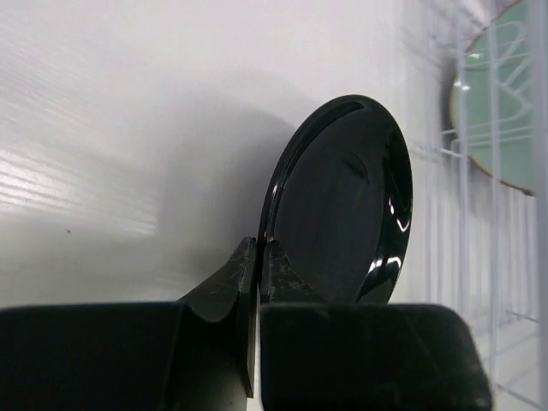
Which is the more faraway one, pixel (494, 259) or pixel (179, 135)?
pixel (494, 259)
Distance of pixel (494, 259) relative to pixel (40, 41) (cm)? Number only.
52.4
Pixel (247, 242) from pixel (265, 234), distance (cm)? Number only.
0.8
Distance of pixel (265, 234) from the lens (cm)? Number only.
14.1
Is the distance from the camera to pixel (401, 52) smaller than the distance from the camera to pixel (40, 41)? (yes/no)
no
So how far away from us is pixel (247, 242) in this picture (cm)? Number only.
13.9
